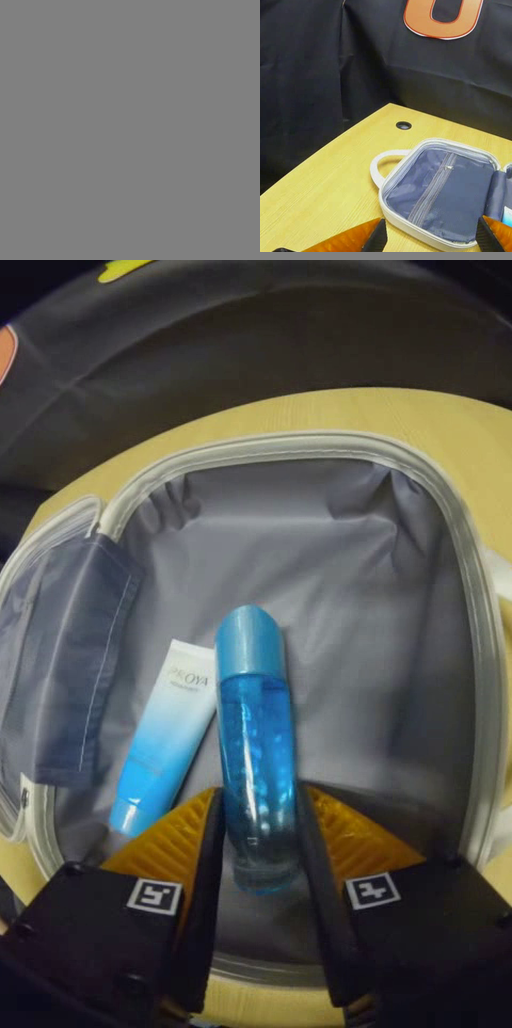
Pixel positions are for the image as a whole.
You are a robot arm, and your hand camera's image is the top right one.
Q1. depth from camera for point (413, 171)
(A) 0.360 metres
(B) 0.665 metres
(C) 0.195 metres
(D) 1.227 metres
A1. A

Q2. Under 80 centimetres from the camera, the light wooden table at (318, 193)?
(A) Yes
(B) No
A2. A

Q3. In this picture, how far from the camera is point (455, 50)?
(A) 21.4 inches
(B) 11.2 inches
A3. A

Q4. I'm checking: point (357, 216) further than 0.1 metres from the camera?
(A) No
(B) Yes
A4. B

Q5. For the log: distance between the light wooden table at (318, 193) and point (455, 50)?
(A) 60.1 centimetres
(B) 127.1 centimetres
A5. A

